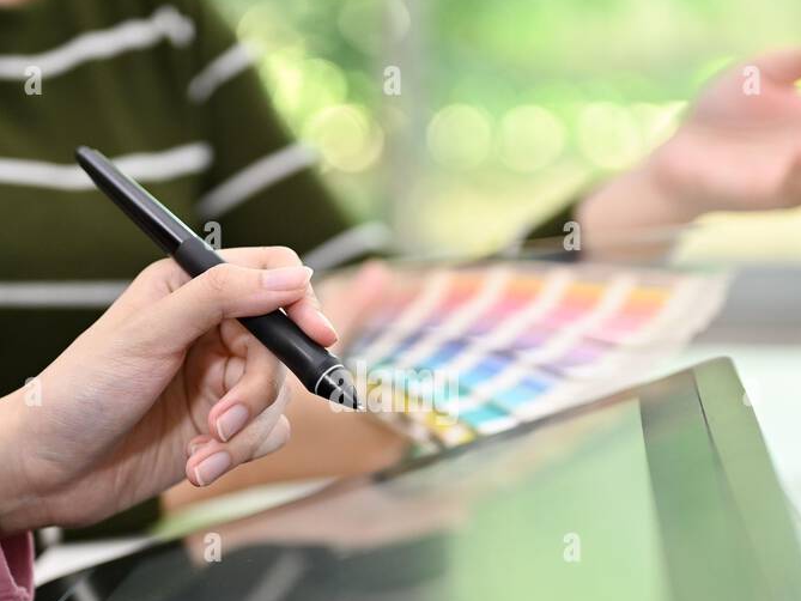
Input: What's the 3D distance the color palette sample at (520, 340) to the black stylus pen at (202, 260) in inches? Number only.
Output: 8.9
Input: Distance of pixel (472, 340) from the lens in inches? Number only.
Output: 38.0
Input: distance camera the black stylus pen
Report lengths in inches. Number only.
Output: 30.4
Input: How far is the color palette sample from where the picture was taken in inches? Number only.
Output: 37.9
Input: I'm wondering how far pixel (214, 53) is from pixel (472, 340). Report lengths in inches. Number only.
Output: 14.2
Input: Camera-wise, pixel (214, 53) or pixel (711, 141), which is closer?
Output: pixel (711, 141)
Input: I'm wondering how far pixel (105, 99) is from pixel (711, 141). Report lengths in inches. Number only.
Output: 12.5
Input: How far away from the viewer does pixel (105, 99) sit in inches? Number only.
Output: 44.8
